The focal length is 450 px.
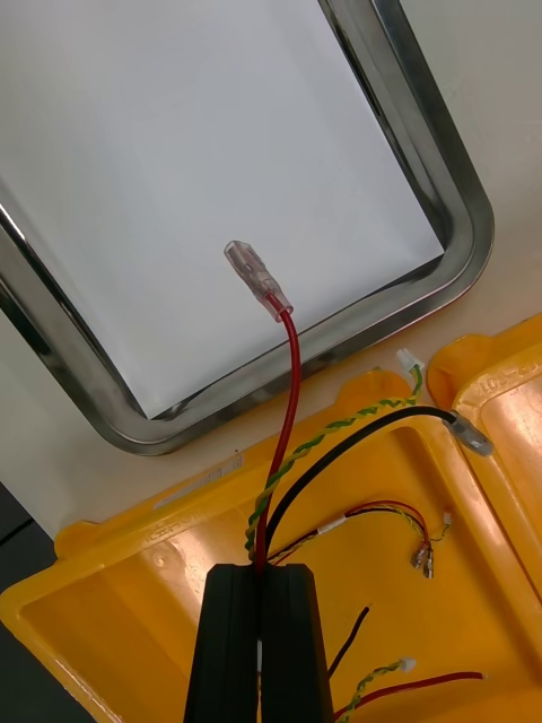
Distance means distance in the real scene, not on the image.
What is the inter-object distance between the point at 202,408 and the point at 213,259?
9.2 cm

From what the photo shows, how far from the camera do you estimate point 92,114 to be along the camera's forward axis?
24.6cm

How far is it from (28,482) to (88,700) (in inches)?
6.20

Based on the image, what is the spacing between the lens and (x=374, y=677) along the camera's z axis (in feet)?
1.211

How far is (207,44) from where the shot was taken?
0.762 ft

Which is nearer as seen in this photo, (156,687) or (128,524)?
(128,524)

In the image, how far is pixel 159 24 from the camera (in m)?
0.230

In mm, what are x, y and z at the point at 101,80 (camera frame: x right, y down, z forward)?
(-87, -153, 240)

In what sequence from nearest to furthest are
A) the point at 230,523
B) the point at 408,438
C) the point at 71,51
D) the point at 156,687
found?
1. the point at 71,51
2. the point at 408,438
3. the point at 230,523
4. the point at 156,687

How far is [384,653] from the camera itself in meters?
0.364

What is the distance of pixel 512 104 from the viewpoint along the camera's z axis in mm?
237

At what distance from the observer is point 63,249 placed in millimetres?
271

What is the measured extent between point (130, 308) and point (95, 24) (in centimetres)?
15.3

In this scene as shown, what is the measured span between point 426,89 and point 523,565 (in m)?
0.259

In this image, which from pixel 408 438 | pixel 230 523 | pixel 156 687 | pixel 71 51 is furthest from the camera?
pixel 156 687

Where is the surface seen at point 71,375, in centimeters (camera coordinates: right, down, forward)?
(-11.4, 0.9, 26.8)

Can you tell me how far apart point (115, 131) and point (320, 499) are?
26.9cm

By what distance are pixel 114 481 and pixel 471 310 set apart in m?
0.272

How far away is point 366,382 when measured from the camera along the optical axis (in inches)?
11.27

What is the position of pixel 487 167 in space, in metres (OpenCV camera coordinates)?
(0.127, -0.108, 0.247)

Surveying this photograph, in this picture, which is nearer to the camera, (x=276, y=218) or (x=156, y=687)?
(x=276, y=218)

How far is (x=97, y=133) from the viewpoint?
249 millimetres

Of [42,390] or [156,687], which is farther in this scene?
[156,687]
